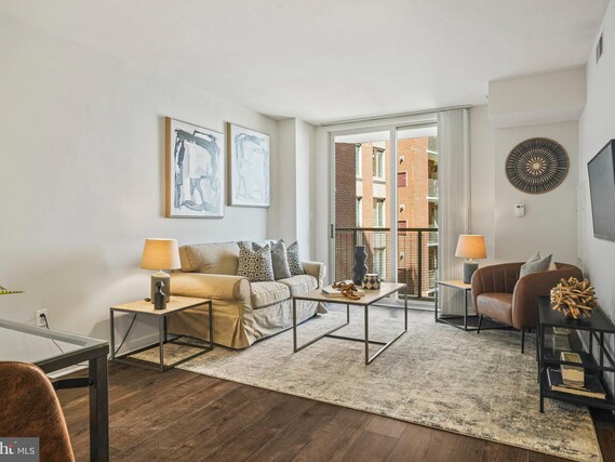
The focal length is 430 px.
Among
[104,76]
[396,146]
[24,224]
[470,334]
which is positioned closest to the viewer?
[24,224]

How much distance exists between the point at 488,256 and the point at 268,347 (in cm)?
281

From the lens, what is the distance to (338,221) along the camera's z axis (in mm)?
6130

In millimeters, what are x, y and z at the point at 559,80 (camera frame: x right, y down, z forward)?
(2298, -1371, 3895)

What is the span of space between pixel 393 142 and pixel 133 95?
319 centimetres

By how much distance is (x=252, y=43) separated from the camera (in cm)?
329

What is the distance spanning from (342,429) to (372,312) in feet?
10.0

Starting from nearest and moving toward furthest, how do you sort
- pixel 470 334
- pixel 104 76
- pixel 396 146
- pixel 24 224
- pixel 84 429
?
pixel 84 429 < pixel 24 224 < pixel 104 76 < pixel 470 334 < pixel 396 146

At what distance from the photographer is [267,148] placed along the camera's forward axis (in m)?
5.55

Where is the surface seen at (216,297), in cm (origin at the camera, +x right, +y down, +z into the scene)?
(-79, 57, 373)

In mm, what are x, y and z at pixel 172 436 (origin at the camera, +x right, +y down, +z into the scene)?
(-717, 1090, 2280)

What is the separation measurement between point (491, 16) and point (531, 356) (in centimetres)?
262

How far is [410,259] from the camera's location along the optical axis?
19.5 ft

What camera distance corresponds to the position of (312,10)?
9.10 ft

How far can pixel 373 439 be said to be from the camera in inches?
88.0

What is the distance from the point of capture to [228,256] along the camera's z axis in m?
4.50

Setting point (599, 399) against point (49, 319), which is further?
point (49, 319)

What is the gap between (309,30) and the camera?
3068 mm

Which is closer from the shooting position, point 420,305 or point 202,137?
point 202,137

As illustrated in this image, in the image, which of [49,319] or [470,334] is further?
[470,334]

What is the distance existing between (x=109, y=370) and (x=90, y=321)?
42 centimetres

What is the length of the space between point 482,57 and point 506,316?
2.19 metres

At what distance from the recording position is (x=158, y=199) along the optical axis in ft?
13.1
